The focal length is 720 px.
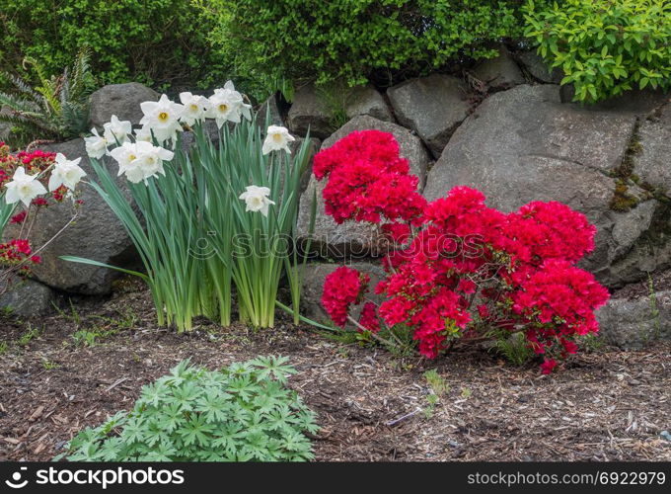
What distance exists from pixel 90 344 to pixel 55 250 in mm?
1001

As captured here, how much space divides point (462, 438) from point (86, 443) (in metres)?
1.30

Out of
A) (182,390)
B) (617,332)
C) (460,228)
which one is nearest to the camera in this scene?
(182,390)

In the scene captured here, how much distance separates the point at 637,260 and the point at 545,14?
1475mm

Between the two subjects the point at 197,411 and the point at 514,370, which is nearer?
the point at 197,411

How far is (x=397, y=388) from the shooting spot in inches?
123

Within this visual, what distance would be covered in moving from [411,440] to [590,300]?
1.06m

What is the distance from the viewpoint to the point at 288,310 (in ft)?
13.3

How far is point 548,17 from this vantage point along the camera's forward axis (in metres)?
4.02

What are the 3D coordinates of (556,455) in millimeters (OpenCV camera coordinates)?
(758, 718, 2477)

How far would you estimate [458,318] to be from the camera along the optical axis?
3.16 metres

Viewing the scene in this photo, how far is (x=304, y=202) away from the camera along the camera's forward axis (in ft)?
15.0

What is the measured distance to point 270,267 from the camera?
390cm

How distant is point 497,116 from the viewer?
4402 mm

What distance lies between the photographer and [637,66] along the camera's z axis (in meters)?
3.95

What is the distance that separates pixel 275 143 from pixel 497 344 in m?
1.48

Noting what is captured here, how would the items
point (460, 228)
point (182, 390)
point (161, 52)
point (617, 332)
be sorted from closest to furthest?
point (182, 390) → point (460, 228) → point (617, 332) → point (161, 52)

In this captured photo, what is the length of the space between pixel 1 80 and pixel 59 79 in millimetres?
625

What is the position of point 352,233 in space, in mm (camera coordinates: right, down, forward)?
(105, -81, 4367)

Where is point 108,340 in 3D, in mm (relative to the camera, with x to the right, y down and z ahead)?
(-1226, 503, 3883)

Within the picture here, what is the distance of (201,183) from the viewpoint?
3.82 m

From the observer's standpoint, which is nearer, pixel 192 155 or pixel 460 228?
pixel 460 228

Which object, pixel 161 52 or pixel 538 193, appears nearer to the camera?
pixel 538 193
